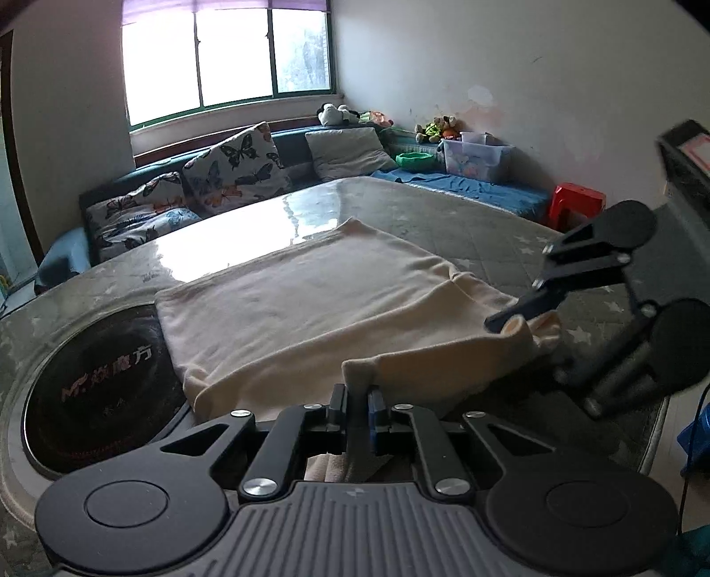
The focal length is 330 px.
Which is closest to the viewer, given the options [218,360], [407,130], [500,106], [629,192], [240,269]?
[218,360]

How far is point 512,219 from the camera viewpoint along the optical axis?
0.48 m

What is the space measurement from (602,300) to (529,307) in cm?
16.0

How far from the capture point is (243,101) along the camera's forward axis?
239.1 cm

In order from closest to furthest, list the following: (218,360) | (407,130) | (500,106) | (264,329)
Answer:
(218,360)
(264,329)
(500,106)
(407,130)

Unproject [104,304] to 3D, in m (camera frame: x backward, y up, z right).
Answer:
(-0.335, 0.009, -0.326)

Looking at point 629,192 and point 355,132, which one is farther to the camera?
point 355,132

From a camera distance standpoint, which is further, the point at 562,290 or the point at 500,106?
the point at 500,106

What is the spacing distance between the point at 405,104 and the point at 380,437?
9.450ft

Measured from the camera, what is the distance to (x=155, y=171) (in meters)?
1.56

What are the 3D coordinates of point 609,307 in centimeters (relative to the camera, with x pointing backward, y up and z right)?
(-26.8, 0.4, 26.0)

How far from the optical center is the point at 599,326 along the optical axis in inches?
9.66

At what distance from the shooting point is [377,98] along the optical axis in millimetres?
2535

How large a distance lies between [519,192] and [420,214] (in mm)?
1581

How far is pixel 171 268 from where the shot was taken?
398mm

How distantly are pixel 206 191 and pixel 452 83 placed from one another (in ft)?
6.15

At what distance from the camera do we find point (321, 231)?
17.97 inches

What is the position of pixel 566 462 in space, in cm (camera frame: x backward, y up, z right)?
(-6.2, -3.6, 5.1)

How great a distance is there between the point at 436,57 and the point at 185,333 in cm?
263.2

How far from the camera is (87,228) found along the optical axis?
4.405 feet

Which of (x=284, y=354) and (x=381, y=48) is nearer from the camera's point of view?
(x=284, y=354)

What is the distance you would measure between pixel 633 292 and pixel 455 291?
0.15 m

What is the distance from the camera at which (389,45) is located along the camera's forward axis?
211.1 centimetres
